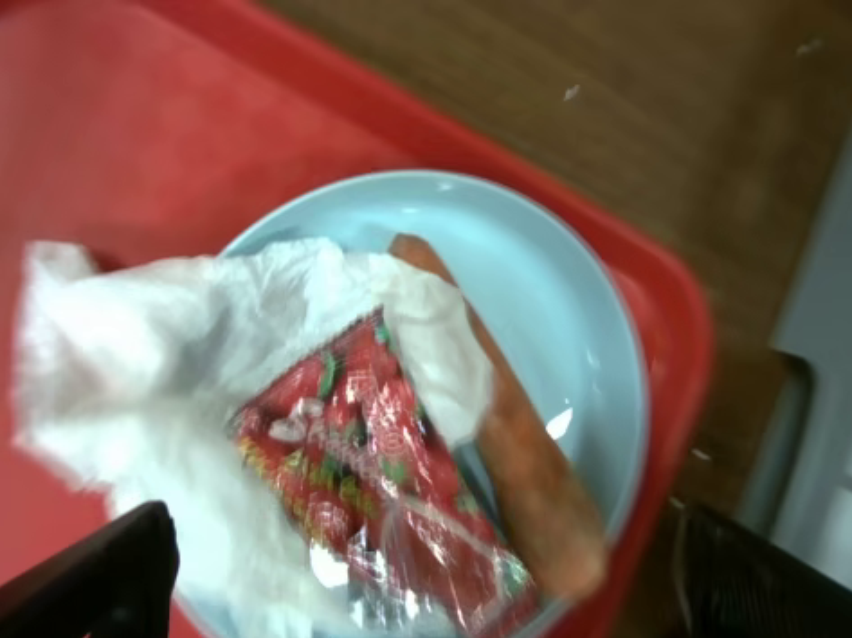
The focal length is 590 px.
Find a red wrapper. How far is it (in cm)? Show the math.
Pixel: (339, 442)
Edge pixels: (319, 544), (455, 466)
Size in pixels = sqrt((455 - 319)^2 + (544 - 466)^2) = 157 px
Physical size ≈ 5.1 cm
Distance from the camera = focal length * physical size / size in pixels = 590 * 5.1 / 157 = 19.2 cm
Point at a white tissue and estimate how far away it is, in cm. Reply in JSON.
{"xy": [154, 343], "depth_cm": 15.3}
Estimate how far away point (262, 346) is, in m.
0.161
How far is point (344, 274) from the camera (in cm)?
17.7
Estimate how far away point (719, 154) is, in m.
0.261
